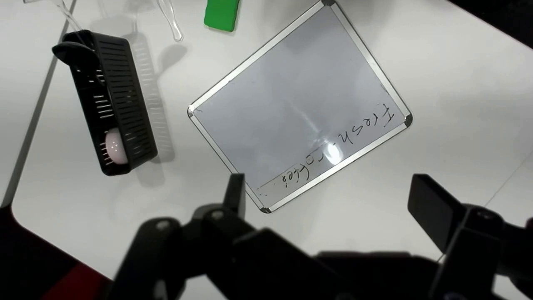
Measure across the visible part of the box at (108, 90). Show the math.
True size ≈ 25.1 cm
Endpoints: (93, 32), (130, 170)
Size in pixels = sqrt((130 - 93)^2 + (170 - 32)^2) = 143 px
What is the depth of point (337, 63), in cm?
56.9
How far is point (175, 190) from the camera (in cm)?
69.0
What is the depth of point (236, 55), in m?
0.599
